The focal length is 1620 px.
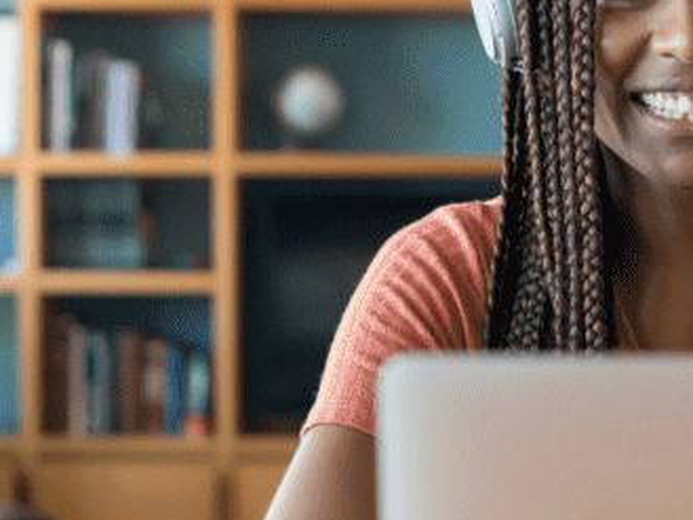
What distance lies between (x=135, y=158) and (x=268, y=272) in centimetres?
51

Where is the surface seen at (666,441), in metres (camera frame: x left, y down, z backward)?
(-0.10, 0.06, -0.49)

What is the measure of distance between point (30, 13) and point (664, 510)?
4297 mm

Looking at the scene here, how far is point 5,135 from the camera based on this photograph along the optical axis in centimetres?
487

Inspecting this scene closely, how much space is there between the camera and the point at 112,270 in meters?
4.74

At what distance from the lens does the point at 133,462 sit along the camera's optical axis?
4.59 m

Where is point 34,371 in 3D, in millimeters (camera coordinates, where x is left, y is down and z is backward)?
(853, 309, -4627)

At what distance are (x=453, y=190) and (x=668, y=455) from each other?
4.30 metres

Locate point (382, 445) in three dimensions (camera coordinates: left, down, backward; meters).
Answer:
(-0.01, 0.06, -0.51)

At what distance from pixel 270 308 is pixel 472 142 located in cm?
78

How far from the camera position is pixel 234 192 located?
181 inches

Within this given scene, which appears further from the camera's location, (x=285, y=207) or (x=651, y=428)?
(x=285, y=207)

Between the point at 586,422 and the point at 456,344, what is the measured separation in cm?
68

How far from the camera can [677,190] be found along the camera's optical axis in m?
1.21

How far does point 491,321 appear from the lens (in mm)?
1190

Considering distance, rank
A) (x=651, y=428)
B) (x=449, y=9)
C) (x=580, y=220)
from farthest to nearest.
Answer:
(x=449, y=9)
(x=580, y=220)
(x=651, y=428)

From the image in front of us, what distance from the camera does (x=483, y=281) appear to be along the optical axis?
3.96ft

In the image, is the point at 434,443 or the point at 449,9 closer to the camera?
the point at 434,443

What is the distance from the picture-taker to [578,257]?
1.15 m

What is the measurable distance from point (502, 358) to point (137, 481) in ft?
13.6

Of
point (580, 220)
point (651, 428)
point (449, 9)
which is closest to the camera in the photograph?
point (651, 428)

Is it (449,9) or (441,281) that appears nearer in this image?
(441,281)

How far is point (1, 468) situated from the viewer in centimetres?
463
